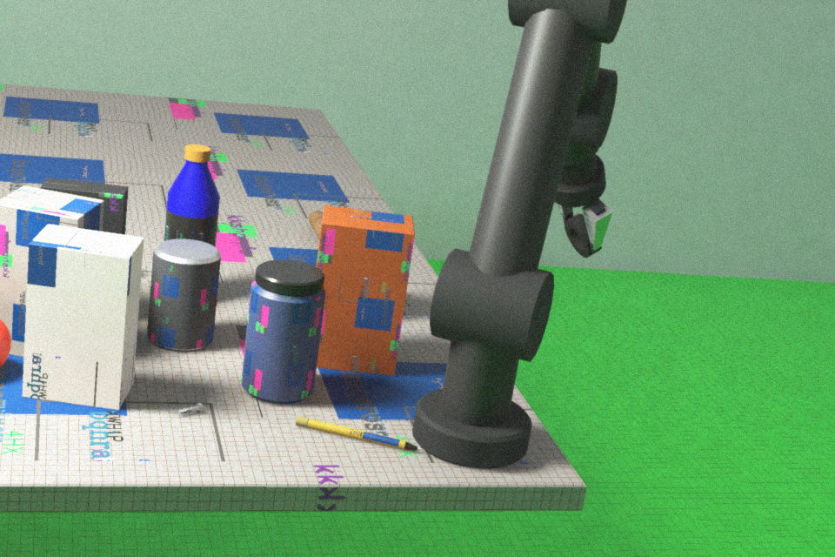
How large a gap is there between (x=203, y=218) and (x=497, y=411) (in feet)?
1.513

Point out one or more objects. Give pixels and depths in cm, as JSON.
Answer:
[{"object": "can", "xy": [183, 295], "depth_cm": 144.7}]

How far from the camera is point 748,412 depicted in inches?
145.06

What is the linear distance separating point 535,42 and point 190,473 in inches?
20.59

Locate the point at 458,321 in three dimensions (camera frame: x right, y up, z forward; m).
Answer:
(0.040, -0.042, 1.283)

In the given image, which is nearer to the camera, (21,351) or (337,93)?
(21,351)

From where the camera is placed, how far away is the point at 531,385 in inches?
143.90

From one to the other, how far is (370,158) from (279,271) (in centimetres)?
302.3

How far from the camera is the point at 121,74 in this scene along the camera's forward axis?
408.6cm

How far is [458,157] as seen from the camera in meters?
4.427

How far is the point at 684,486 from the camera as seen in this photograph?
3.209m

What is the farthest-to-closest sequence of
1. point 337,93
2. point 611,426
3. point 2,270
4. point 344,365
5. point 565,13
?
point 337,93 > point 611,426 > point 344,365 > point 2,270 > point 565,13

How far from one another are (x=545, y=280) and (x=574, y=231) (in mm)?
455

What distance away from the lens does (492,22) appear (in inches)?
168.70

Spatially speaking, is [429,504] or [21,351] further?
[21,351]

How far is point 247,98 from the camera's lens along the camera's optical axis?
4200 millimetres

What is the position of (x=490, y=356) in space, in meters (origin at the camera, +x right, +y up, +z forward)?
(0.072, -0.076, 1.295)

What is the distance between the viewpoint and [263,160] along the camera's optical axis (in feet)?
7.405
